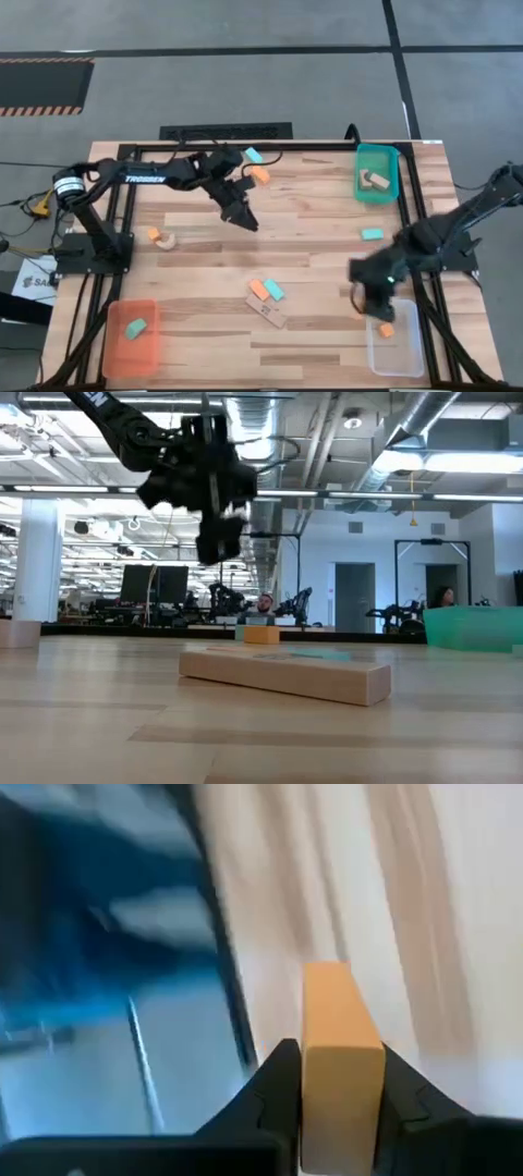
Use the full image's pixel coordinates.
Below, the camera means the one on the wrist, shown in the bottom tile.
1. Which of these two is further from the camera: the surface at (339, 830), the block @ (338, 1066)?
The surface at (339, 830).
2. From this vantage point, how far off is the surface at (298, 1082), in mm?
78 mm.
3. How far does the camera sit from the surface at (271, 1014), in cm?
32.0 cm.
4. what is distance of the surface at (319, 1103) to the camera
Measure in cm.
7.2 cm.
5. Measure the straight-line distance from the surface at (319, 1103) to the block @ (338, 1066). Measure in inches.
0.3 in.
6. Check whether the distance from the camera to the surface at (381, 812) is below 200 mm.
No.
